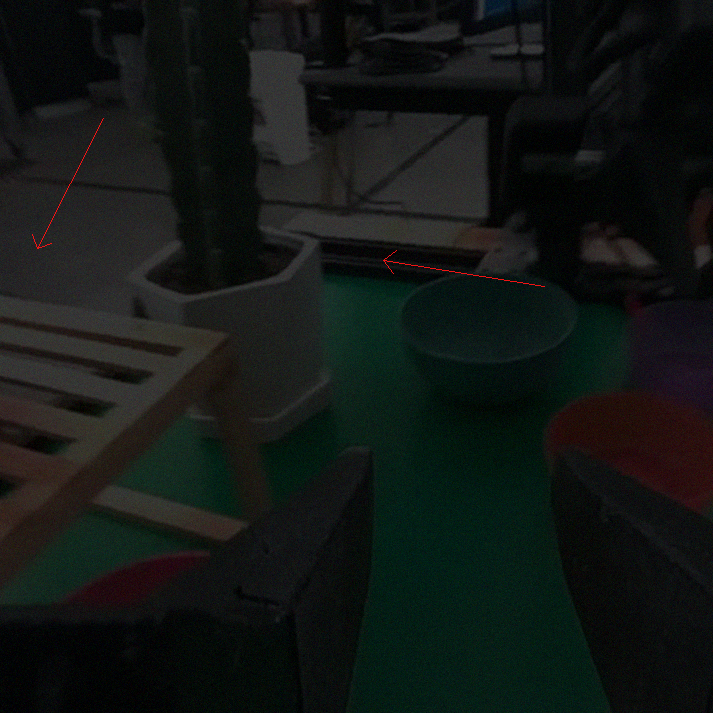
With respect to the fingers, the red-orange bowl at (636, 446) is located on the right.
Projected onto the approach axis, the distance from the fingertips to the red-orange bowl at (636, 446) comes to 348 millimetres.
